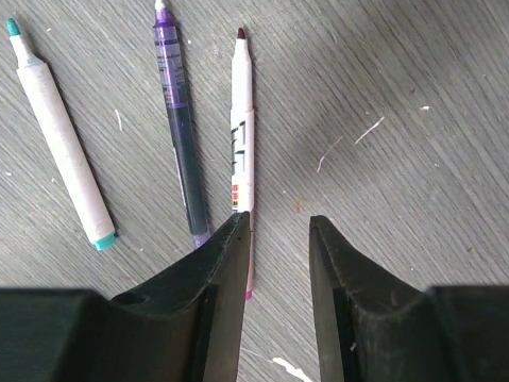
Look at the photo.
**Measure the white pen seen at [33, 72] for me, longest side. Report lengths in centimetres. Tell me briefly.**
Maybe 11.1 centimetres.

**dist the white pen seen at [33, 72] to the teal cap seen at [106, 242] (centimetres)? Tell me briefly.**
That's roughly 8.6 centimetres.

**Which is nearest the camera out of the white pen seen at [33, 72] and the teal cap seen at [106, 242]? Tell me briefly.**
I'd say the white pen.

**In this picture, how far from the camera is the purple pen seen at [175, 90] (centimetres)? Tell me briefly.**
It's roughly 17.6 centimetres from the lens.

